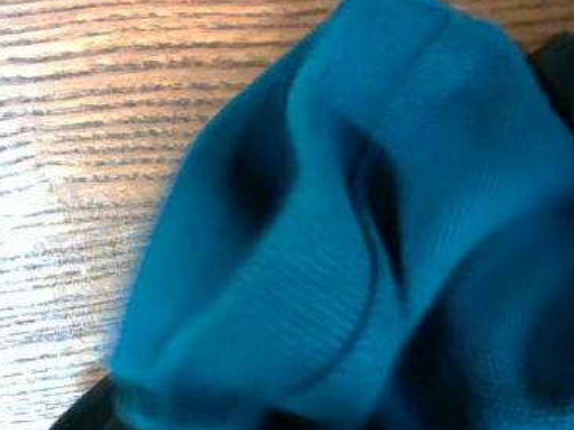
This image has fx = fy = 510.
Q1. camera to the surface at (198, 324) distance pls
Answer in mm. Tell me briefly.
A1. It's 98 millimeters away.

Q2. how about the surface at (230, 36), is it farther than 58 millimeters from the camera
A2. yes

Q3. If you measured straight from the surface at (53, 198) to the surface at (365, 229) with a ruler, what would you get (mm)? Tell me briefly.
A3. I'd say 65 millimeters.

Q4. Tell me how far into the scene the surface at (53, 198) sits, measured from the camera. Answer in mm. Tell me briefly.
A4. I'd estimate 109 millimeters.

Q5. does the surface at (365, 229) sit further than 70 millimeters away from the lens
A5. yes

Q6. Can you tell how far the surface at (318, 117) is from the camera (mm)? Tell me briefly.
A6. 102 millimeters.

